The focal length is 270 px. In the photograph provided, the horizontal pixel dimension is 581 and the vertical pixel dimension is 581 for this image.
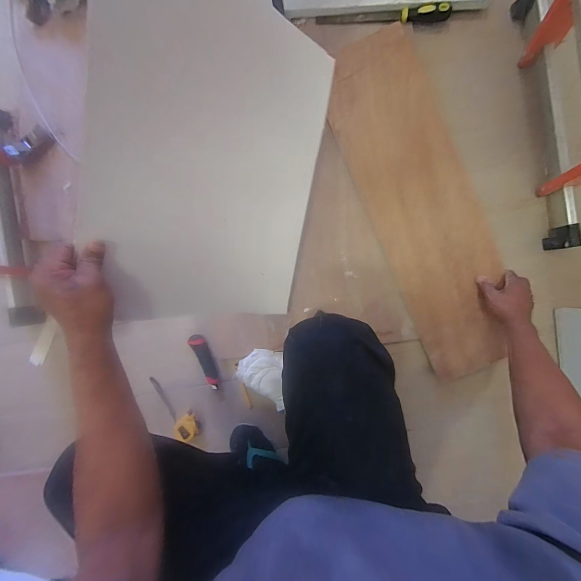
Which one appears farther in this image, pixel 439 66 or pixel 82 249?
pixel 439 66

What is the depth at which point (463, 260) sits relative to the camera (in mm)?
630

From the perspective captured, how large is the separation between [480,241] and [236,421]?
74.1 centimetres

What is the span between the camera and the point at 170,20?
351 millimetres

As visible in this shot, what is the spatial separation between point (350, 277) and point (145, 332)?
0.54 metres

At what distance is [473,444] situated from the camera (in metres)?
0.65

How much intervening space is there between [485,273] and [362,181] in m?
0.35

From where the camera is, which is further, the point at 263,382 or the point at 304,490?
the point at 263,382

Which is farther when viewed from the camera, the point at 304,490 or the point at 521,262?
the point at 521,262

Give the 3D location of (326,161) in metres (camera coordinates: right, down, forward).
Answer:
(0.087, -0.313, 0.660)

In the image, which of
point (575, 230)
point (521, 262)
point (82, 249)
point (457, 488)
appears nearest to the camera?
point (82, 249)

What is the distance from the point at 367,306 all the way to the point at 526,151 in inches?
20.98

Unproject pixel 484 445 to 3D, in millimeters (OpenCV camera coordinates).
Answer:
(453, 363, 638)

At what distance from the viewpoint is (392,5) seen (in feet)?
2.12

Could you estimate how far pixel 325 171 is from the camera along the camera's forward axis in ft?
2.17

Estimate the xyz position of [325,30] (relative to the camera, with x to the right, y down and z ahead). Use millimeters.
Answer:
(85, -628, 658)

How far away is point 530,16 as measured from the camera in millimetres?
620

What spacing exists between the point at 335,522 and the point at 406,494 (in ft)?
0.50

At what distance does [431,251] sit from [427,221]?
0.235ft

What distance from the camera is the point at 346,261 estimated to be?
0.68 metres

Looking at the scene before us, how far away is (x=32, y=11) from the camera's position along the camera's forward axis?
0.68 m

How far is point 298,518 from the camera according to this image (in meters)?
0.32

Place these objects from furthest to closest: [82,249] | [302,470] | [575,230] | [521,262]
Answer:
[521,262], [575,230], [302,470], [82,249]
